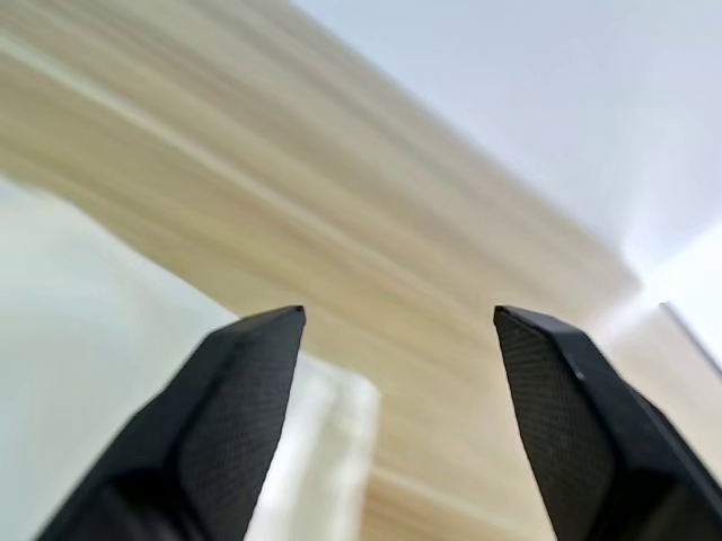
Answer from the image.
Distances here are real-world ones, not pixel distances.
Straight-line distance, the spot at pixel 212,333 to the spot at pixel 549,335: 0.071m.
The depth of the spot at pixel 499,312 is 0.096m.
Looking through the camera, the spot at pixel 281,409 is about 0.086m away.
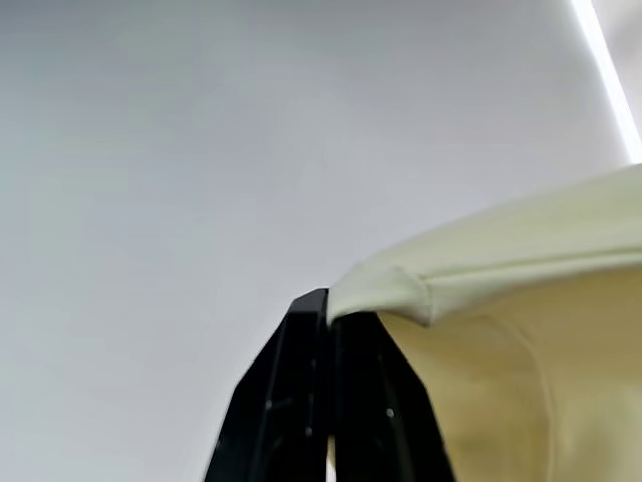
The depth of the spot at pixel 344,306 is 0.079m.
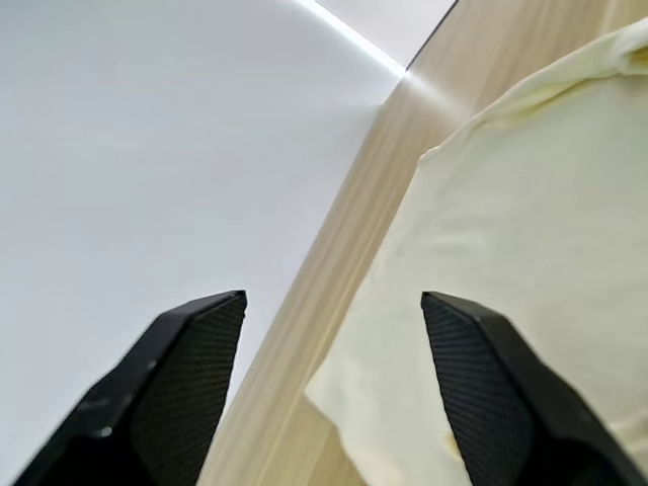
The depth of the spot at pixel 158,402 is 0.057m.
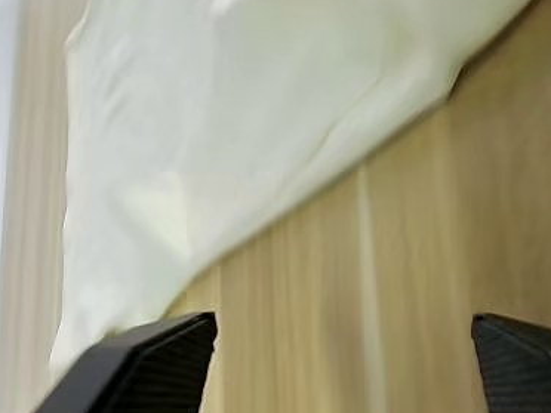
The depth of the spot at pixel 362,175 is 0.147m.
